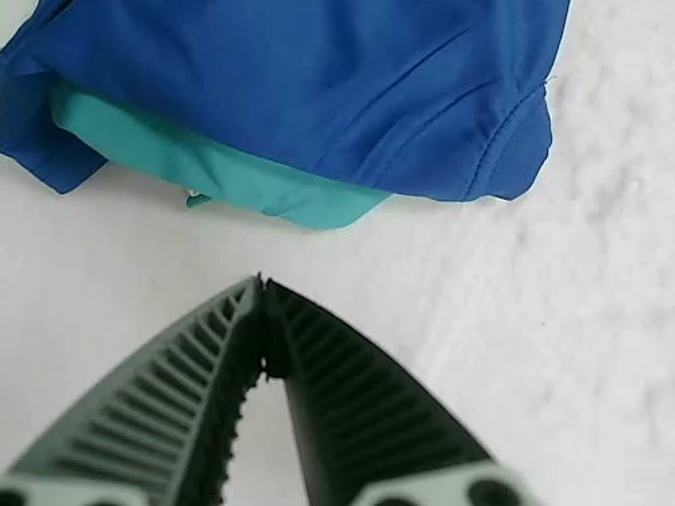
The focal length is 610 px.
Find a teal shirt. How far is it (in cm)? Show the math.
Position in the image: (258, 182)
Opposite edges: (53, 118), (352, 221)
Size in the image = sqrt((352 - 53)**2 + (221 - 118)**2) = 316 px
Actual size ~ 13.7 cm
Distance from the camera = focal length * actual size / size in the image = 610 * 13.7 / 316 = 26.4 cm
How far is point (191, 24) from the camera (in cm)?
23.9
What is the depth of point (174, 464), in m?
0.083
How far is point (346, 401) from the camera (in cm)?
9.7
